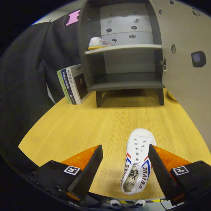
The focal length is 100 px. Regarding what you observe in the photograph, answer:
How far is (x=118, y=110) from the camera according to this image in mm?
425

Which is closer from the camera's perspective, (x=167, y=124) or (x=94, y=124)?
(x=167, y=124)

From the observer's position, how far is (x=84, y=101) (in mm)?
587

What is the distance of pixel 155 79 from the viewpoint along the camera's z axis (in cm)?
39.9

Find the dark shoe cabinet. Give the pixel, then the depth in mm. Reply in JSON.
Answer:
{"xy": [122, 53], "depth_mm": 530}

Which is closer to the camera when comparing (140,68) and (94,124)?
(94,124)

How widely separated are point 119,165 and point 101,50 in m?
0.465

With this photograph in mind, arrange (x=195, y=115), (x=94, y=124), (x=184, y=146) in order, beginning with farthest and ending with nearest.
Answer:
(x=94, y=124)
(x=184, y=146)
(x=195, y=115)

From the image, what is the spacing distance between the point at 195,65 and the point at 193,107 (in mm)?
102

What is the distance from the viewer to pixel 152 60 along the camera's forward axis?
500mm

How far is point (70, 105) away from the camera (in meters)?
0.599

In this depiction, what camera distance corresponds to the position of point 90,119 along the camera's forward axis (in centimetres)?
42.6

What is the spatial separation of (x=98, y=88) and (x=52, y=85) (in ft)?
2.382

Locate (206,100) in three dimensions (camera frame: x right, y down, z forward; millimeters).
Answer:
(162, -14, 91)

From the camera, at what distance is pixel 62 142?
345mm

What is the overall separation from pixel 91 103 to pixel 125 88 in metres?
0.237

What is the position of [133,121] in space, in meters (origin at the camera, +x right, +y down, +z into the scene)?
(0.104, 0.069, 0.343)

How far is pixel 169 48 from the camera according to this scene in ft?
0.666

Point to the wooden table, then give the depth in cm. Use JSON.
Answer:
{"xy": [70, 128], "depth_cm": 40.7}

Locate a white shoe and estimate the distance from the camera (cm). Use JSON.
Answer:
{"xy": [137, 159], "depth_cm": 16.7}
